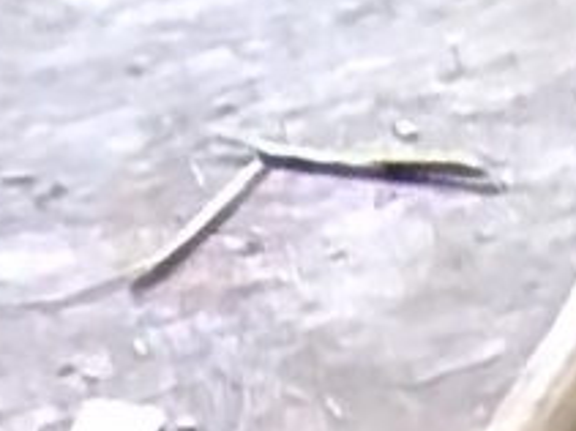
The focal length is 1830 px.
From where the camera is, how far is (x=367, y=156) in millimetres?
1253

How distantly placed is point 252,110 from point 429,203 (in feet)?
0.66

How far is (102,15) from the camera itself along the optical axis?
4.938 feet

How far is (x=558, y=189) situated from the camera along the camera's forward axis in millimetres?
1186

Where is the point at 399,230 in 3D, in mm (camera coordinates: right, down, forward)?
(71, 9, 1162)

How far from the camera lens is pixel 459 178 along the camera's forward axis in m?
1.21

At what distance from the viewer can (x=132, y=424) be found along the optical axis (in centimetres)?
100.1

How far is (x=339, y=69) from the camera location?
139.9 centimetres

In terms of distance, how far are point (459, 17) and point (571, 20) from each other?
9.0 cm

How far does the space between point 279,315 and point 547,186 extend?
211 mm

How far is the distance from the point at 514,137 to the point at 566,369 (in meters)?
0.36

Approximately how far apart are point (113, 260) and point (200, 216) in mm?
64

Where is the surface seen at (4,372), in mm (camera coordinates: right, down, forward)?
(-162, 90, 1059)

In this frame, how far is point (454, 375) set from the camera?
102.5cm

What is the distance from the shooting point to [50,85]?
140.2cm

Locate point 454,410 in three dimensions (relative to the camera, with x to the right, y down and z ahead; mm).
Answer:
(91, 106, 994)

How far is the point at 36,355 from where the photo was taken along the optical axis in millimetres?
1069
